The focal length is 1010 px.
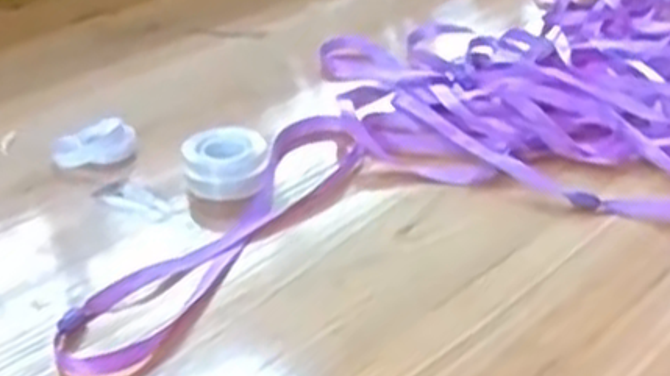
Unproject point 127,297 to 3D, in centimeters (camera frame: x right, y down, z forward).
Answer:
(-10.2, 5.4, 49.5)

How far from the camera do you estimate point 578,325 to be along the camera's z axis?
18.54 inches

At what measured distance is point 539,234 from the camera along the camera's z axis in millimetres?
536

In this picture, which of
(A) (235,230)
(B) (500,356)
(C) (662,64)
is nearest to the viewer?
(B) (500,356)

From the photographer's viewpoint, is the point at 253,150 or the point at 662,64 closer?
the point at 253,150

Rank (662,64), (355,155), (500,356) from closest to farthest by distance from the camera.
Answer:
(500,356), (355,155), (662,64)

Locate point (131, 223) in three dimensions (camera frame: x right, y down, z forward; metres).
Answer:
(-0.113, 0.020, 0.564)

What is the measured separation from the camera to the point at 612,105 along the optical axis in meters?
0.636

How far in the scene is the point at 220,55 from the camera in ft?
2.457

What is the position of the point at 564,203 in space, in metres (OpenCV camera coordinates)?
(0.128, 0.009, 0.560)

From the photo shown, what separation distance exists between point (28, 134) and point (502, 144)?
295 mm

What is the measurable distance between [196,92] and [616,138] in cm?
28.2

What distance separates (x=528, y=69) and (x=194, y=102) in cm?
23.0

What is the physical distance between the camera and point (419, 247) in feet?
1.744

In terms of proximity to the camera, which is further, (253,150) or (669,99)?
(669,99)

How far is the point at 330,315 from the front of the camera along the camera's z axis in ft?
1.579

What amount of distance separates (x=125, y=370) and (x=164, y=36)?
400mm

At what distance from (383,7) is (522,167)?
0.294 m

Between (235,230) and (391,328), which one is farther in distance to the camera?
(235,230)

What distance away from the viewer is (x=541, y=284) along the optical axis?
0.500 metres

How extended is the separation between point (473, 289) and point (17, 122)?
33.5 centimetres

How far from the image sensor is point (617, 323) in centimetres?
47.0

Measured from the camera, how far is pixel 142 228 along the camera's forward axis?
1.840 ft
